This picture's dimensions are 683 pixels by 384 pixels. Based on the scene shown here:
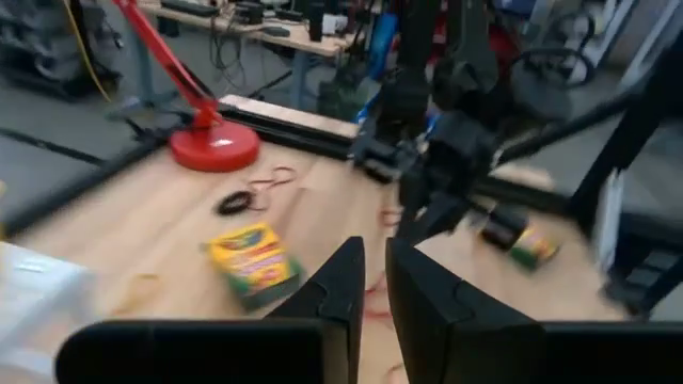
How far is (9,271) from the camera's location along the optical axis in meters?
0.195

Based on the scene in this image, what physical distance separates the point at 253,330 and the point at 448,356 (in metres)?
0.038

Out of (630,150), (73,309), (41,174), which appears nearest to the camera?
(73,309)

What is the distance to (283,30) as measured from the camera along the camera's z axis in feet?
6.091

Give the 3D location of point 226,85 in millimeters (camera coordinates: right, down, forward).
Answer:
(-908, -843, 2658)

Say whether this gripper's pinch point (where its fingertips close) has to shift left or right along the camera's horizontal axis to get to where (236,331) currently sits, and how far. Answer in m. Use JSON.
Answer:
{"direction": "left", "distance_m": 0.021}

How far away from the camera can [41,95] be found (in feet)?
8.181

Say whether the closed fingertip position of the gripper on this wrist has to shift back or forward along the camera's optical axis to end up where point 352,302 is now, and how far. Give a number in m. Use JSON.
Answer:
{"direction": "back", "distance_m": 0.043}

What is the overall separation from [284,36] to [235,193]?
1510mm

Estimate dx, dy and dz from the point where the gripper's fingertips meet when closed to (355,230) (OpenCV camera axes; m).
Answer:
(0.006, 0.032, 0.386)

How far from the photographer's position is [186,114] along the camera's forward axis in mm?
601

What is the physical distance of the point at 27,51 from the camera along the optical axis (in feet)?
7.602

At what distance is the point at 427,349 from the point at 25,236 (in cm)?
49.7

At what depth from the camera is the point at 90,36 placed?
2.464 meters

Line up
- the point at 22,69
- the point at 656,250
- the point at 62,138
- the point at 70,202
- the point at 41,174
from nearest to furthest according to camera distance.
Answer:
1. the point at 70,202
2. the point at 656,250
3. the point at 41,174
4. the point at 62,138
5. the point at 22,69

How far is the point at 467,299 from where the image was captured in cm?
6.6

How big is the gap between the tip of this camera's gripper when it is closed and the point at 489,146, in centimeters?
25.6

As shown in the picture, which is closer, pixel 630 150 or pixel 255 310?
pixel 255 310

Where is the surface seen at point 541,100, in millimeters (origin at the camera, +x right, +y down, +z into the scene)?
(186, -89, 323)

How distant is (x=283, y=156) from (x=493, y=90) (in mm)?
389

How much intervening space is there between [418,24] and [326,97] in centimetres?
214.9

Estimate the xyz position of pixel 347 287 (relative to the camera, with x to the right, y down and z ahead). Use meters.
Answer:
(0.001, 0.019, 0.072)

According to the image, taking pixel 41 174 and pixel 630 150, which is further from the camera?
pixel 41 174

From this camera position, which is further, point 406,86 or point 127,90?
point 127,90

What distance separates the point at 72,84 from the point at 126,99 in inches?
13.14

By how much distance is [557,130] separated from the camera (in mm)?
548

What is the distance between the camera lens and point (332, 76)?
2591mm
